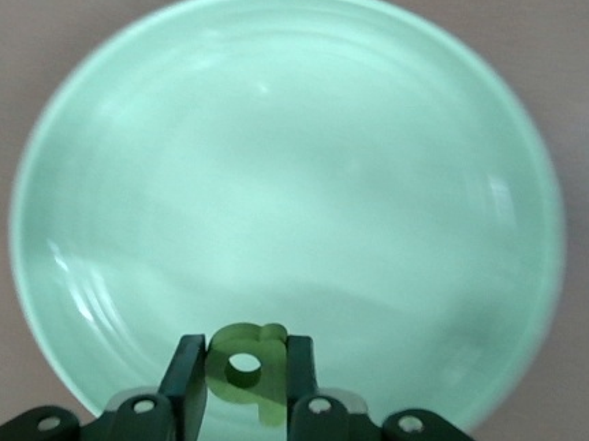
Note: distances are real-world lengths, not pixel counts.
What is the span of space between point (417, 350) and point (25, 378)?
17.7 cm

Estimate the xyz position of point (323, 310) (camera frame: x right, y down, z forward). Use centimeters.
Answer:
(1.2, 3.8, 22.8)

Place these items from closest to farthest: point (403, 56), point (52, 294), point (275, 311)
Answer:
point (403, 56) → point (52, 294) → point (275, 311)

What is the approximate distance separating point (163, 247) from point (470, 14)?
0.15m

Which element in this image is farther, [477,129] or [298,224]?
[298,224]

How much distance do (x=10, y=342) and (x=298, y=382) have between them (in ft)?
0.54

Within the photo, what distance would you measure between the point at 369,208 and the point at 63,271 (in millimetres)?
124

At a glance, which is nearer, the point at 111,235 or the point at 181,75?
the point at 181,75

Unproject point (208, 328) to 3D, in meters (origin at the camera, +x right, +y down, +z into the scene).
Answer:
(-0.037, 0.046, 0.229)

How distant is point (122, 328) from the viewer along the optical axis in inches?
8.85

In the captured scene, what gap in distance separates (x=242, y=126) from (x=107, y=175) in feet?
0.18

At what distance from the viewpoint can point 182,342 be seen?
0.16 metres

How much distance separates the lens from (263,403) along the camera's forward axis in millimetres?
158

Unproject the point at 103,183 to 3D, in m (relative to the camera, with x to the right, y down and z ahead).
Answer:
(-0.075, -0.014, 0.204)

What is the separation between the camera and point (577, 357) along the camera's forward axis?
9.56 inches

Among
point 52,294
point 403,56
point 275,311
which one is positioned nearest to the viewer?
point 403,56

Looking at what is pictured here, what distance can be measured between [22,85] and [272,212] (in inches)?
4.29

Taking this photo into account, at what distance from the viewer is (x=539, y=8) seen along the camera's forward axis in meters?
0.19

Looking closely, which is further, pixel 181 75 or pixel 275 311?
pixel 275 311

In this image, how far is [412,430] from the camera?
4.36 inches

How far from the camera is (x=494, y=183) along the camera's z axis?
0.659 feet

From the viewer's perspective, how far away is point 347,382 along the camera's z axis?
0.24 metres

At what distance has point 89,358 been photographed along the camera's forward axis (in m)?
0.22
